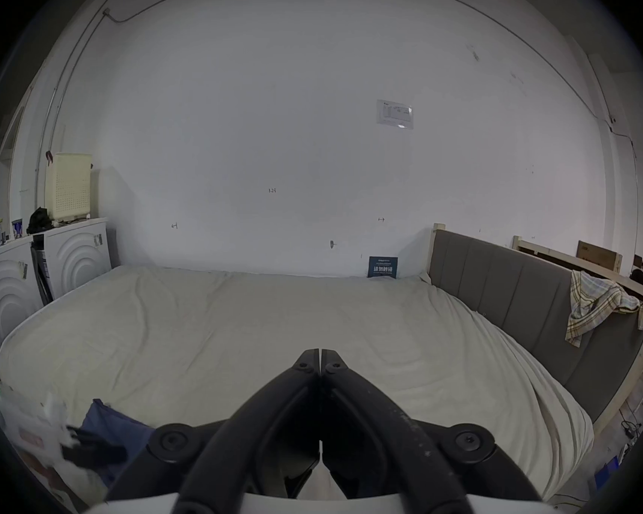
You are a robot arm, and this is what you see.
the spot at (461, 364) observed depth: 442 millimeters
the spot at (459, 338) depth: 548 millimeters
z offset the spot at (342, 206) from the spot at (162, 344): 666 millimeters
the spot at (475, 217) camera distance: 1161 millimeters
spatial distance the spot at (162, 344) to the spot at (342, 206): 1023 millimeters
